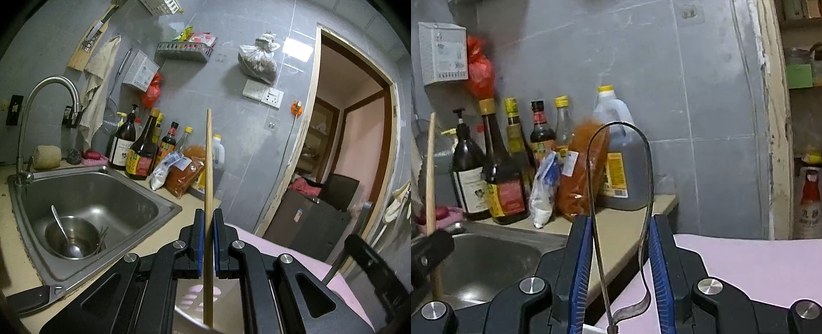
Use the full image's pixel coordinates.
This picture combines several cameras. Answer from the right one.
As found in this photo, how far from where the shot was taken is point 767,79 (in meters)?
0.567

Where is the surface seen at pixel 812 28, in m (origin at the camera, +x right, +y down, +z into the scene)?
(1.120, -0.761, 1.478)

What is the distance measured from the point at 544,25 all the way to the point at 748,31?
1.592ft

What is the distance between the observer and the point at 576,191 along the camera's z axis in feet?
2.059

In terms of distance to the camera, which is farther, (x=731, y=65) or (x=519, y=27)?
(x=519, y=27)

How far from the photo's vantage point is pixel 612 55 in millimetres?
685

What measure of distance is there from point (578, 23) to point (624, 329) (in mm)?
643

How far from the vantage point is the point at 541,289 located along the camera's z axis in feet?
0.256

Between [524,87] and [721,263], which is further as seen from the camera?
[524,87]

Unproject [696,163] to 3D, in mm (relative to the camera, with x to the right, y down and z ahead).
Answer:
(167, -5, 667)

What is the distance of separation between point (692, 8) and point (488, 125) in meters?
0.486

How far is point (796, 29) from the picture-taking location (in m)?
1.524

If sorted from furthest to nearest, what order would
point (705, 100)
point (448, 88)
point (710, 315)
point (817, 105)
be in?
1. point (817, 105)
2. point (448, 88)
3. point (705, 100)
4. point (710, 315)

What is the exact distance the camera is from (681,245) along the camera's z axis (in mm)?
456

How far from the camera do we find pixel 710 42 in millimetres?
588

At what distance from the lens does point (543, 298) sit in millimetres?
77

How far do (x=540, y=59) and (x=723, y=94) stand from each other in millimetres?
459
